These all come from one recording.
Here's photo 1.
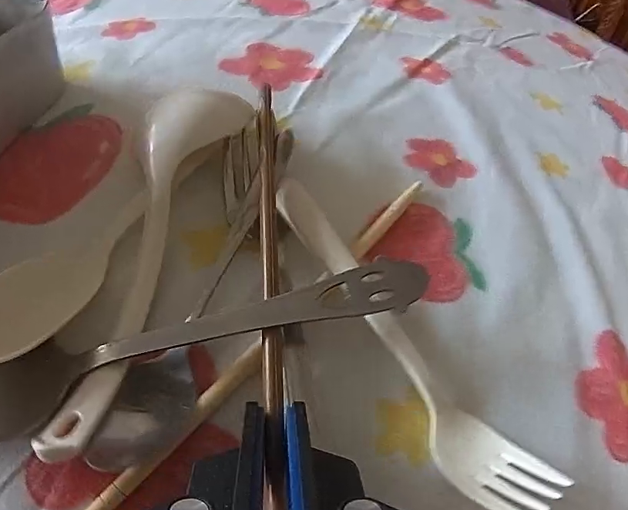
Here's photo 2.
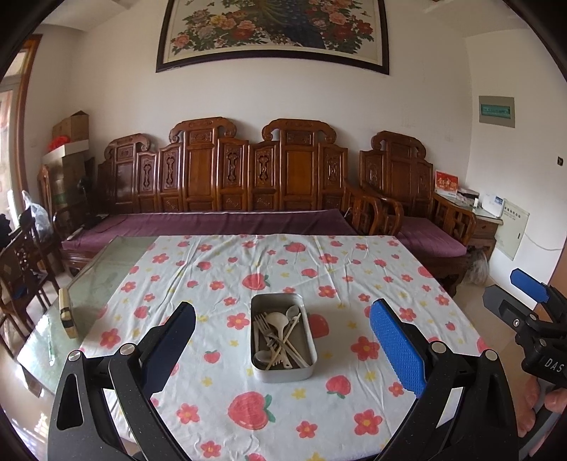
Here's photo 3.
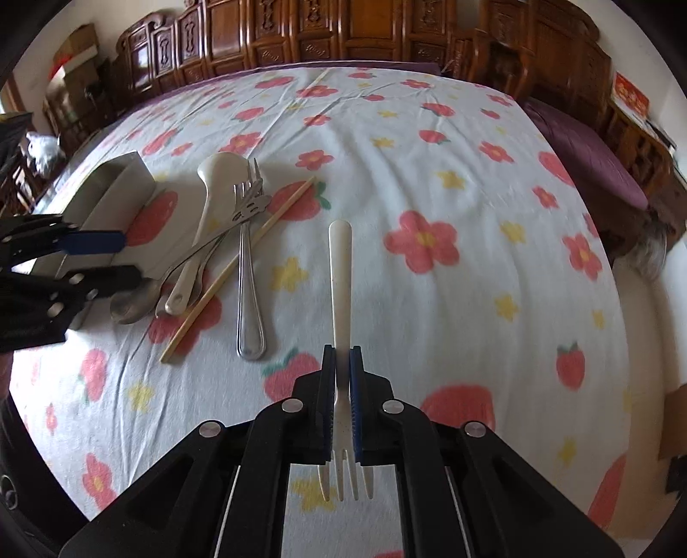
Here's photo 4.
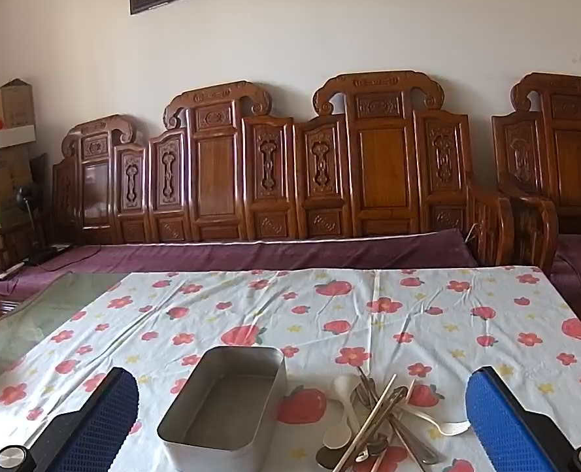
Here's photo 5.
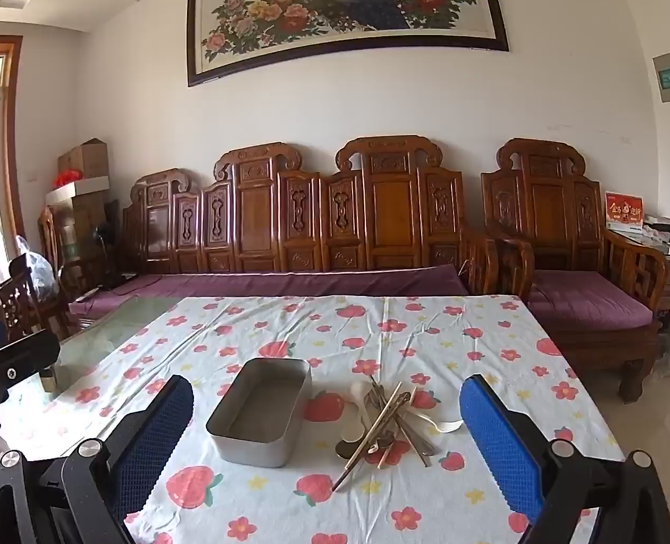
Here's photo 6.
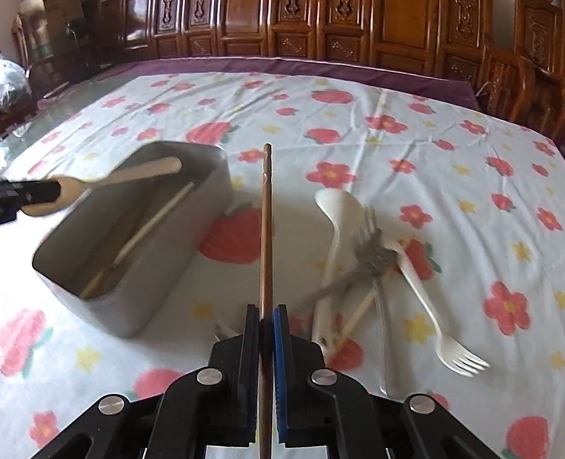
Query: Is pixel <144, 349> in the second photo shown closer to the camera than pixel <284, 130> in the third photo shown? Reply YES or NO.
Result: YES.
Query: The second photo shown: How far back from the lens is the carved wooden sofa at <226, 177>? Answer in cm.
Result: 144
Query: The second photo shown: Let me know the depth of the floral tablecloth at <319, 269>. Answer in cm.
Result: 70
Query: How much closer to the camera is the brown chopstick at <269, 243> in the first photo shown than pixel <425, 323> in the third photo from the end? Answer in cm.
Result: 51
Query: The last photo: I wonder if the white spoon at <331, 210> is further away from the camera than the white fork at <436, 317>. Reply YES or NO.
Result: YES.
